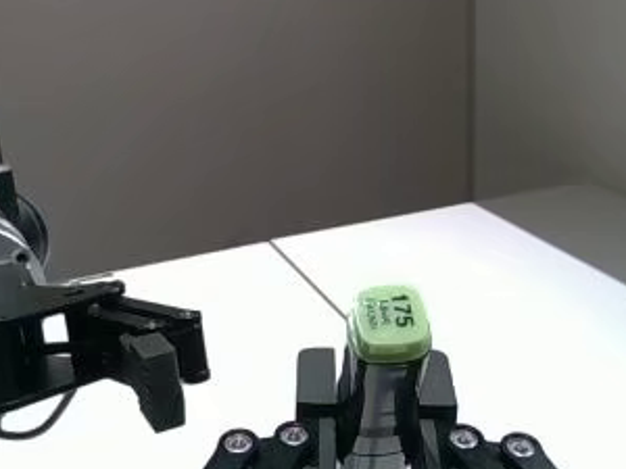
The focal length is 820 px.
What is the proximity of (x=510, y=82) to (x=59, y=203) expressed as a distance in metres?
0.895

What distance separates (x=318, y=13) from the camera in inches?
66.72

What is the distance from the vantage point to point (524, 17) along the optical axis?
1.256 m

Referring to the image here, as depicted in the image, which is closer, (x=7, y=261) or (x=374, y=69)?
(x=7, y=261)

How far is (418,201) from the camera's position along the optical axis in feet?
6.498

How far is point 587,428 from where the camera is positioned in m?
0.662

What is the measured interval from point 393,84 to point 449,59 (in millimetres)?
156

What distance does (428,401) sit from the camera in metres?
0.152

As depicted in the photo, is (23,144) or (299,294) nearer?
(299,294)

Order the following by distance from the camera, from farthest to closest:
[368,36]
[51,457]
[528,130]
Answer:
[368,36]
[528,130]
[51,457]

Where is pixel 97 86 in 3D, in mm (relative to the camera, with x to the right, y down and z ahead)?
(-417, -287, 1570)

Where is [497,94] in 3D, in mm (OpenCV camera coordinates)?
(316, -240, 1384)

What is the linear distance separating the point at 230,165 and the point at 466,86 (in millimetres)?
600

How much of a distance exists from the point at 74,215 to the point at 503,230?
0.942 meters

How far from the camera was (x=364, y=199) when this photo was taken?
6.277ft

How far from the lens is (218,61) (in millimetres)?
1648

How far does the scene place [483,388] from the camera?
2.358 ft

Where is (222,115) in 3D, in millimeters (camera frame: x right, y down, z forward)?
(-188, -249, 1695)

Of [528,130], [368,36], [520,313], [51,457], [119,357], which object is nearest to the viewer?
[119,357]

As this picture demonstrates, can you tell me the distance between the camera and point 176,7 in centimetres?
157.3

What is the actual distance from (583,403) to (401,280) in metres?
0.273

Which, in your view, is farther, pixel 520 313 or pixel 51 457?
pixel 520 313

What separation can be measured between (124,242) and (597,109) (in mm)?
989
